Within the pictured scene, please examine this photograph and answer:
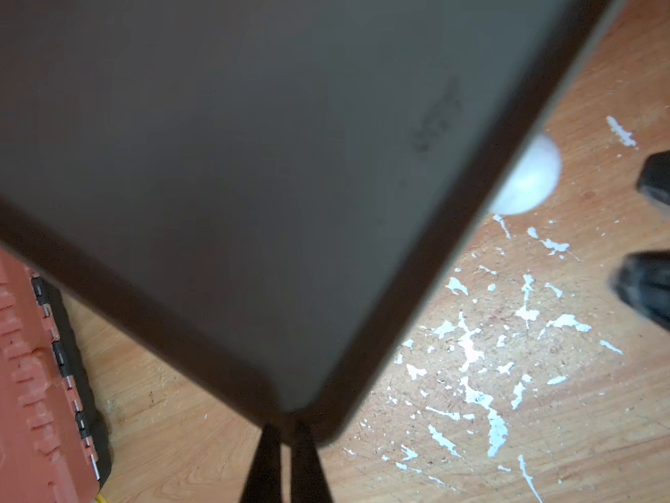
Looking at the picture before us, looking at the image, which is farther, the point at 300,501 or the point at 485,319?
the point at 485,319

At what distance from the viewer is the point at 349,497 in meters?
0.340

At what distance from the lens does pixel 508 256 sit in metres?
0.310

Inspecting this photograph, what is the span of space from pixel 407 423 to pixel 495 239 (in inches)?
6.69

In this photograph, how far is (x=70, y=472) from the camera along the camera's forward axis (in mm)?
285

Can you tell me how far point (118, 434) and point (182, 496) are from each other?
3.51 inches

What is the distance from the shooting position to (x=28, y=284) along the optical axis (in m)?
0.279

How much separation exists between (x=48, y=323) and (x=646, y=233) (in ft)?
1.677

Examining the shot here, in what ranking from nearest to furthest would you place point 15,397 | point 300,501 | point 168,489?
point 300,501 → point 15,397 → point 168,489

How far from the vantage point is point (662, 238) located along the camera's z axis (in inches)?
12.09

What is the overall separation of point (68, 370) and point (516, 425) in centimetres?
41.0

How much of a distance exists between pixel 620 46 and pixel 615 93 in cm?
3.1

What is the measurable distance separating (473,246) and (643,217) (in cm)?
12.4

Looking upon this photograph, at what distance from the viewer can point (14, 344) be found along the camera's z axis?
264 mm

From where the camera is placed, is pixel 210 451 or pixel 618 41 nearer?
pixel 618 41

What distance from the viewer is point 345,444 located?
0.334 metres

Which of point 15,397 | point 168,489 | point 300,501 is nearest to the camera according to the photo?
point 300,501

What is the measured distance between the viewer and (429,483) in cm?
33.7

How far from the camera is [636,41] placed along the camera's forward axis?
28.7 centimetres

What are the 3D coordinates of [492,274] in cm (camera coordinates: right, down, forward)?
(12.8, 1.7, 31.2)

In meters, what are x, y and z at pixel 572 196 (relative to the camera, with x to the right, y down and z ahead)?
(0.183, -0.041, 0.303)

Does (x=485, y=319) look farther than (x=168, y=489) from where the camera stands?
No

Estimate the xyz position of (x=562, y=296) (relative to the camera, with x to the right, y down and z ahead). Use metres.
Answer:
(0.181, 0.034, 0.314)
